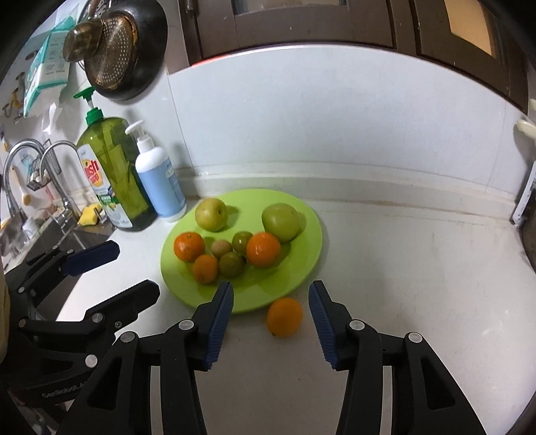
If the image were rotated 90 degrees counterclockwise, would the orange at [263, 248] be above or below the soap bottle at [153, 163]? above
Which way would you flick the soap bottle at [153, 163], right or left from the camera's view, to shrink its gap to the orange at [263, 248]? right
